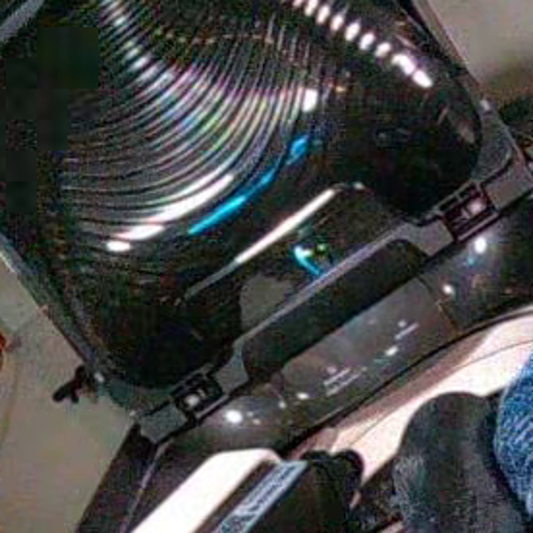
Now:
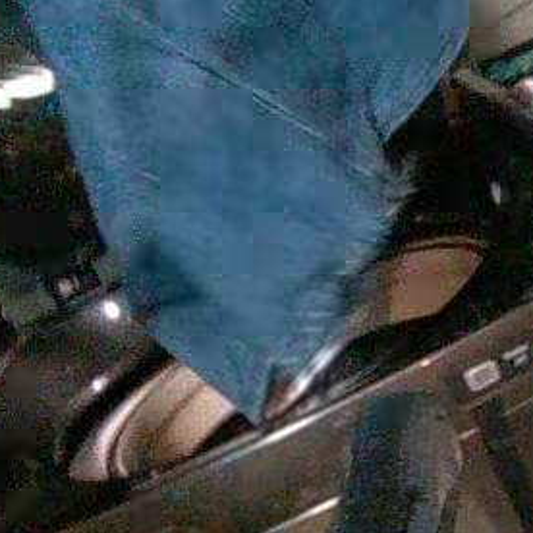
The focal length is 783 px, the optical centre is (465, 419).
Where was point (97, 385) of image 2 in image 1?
hidden
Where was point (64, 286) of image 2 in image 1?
[192, 400]
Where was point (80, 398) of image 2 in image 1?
hidden
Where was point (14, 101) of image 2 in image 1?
[134, 243]
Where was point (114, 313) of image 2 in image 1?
[237, 418]
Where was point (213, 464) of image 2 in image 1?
out of view
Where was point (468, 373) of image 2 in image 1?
out of view
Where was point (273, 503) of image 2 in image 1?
out of view
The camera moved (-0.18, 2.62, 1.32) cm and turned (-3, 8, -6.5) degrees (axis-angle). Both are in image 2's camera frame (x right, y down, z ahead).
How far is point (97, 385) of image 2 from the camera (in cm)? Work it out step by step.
In image 1: hidden, so can't triangulate
Estimated depth ≈ 69.6 cm
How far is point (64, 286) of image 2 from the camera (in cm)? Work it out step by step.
In image 1: (192, 400)
Lens distortion: small
With the camera's turn undone = (192, 400) rotated by (3, -8, 6.5) degrees = (68, 317)
Disparity in y = 317 − 286 = 31 px
Pixels from centre = 317 − 419 = -102 px
Depth = (focal length × move down − pixels from centre × move ahead) / disparity = (783 × 2.62 − (-102) × 1.32) / 31 = (2051.46 − (-134.64)) / 31 = 2186.1 / 31 = 70.5 cm
